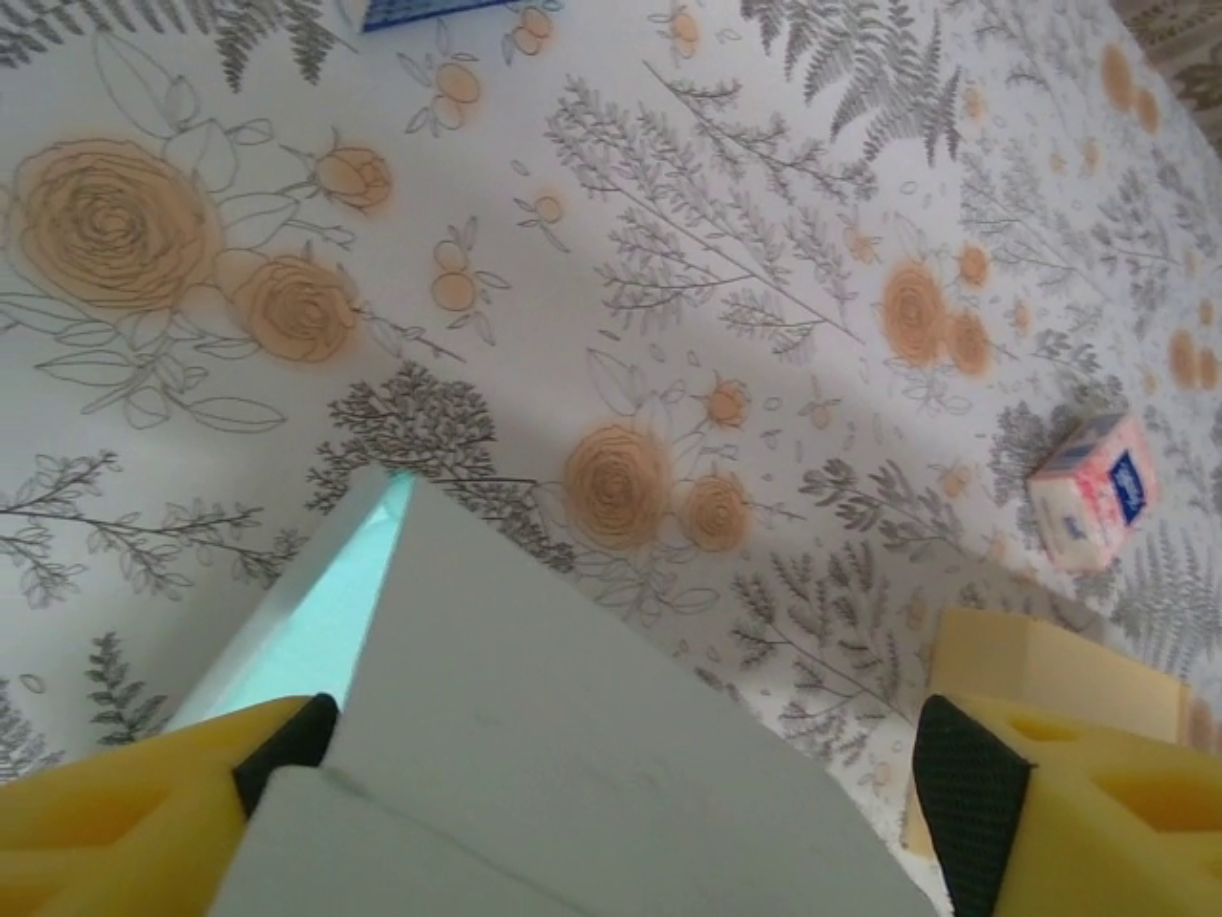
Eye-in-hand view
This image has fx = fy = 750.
**Question:** What's the minimum gripper opening that fits around the small pink carton?
**Answer:** approx. 0.052 m

**Question:** What depth does the camera see the small pink carton at?
**Answer:** approx. 0.353 m

